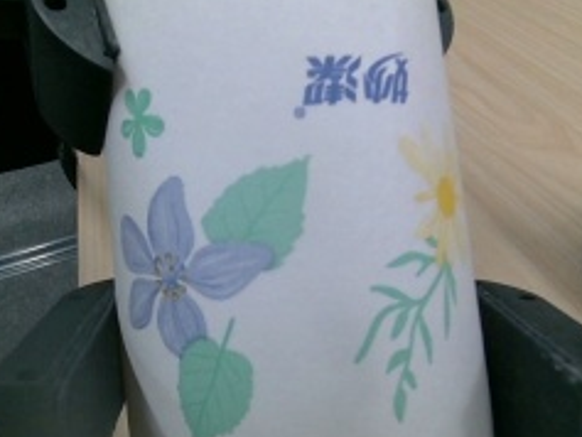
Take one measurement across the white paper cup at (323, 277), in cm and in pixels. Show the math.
True size ≈ 4.5 cm
Endpoints: (116, 288), (471, 270)
Size in the image = √((471 − 116)² + (288 − 270)²) = 355 px
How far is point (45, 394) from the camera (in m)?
0.06
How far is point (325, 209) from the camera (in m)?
0.06
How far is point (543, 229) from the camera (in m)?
0.23
